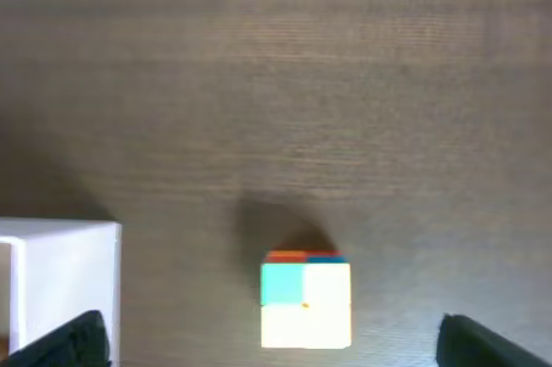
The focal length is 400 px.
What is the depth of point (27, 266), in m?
0.191
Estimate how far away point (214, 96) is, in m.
0.287
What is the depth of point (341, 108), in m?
0.282
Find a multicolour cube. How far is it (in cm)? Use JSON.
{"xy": [307, 276], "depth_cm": 22.9}
